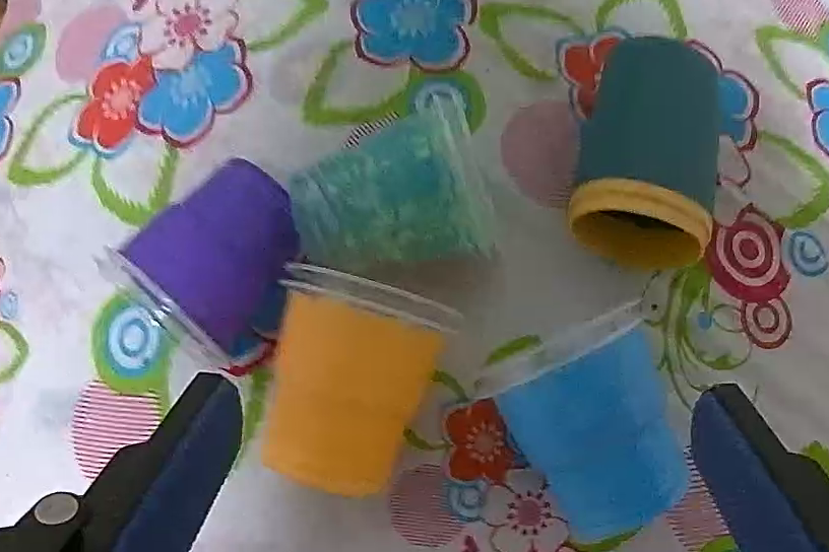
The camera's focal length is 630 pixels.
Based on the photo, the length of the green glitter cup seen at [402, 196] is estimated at 8.0 cm.
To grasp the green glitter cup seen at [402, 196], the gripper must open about 5.6 cm.
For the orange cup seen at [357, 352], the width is 5.9 cm.
